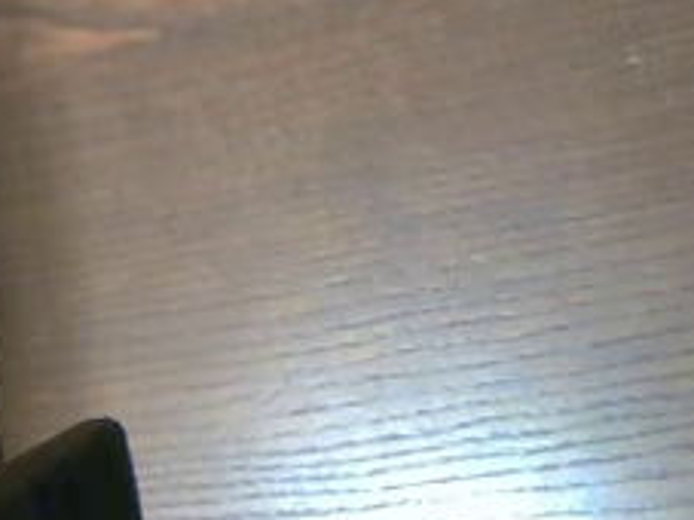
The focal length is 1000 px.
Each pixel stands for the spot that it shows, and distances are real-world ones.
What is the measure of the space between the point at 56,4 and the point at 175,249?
77 mm

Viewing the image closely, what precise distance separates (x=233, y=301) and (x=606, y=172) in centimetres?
11.0

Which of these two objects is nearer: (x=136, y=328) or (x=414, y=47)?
(x=414, y=47)

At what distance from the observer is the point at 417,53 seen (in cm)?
26.8

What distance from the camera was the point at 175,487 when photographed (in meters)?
0.305

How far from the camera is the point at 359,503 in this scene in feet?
0.950

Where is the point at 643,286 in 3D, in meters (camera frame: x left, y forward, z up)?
(-0.079, 0.258, -0.007)

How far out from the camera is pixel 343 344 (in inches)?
11.21

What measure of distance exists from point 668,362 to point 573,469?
0.129 feet

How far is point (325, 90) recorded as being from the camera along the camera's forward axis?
277mm

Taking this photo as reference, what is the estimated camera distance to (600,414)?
0.874ft

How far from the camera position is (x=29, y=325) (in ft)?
1.022

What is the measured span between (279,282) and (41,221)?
7.2 centimetres

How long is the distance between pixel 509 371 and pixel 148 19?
0.460 ft

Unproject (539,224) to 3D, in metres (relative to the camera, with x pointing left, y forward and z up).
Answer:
(-0.052, 0.264, 0.009)

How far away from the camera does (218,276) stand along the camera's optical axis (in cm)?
29.3

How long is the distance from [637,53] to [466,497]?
5.11 inches

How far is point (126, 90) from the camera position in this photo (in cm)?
29.4

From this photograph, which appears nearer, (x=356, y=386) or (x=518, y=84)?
(x=518, y=84)

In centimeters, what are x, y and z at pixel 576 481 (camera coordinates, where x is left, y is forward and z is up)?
(-6.3, 27.1, -6.0)
